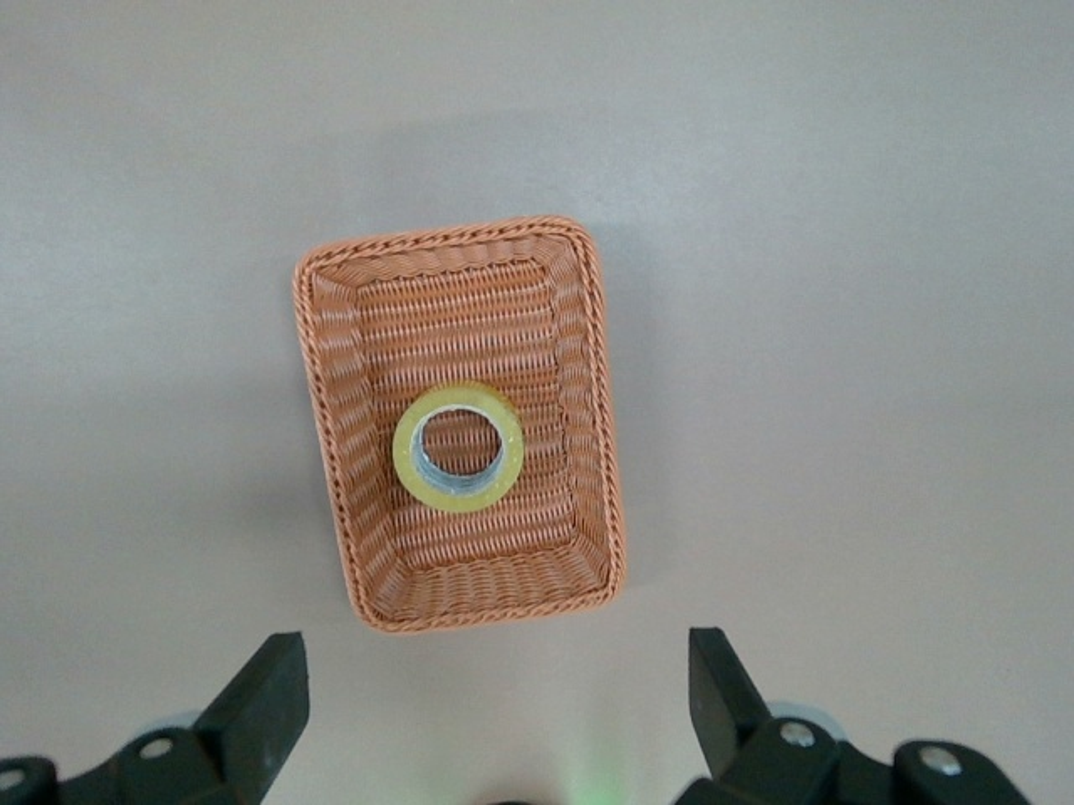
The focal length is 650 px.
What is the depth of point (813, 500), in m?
0.617
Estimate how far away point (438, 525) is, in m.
0.614
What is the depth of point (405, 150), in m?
0.545
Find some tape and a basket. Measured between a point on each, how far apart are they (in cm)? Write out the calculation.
Tape: at (445, 490), depth ≈ 56.7 cm
Basket: at (408, 314), depth ≈ 57.1 cm
Offset in the image plane ≈ 15.8 cm
Depth offset = 57.1 − 56.7 = 0.4 cm
Distance = √(offset in the image plane² + depth offset²) = √(15.8² + 0.4²) = 15.8 cm
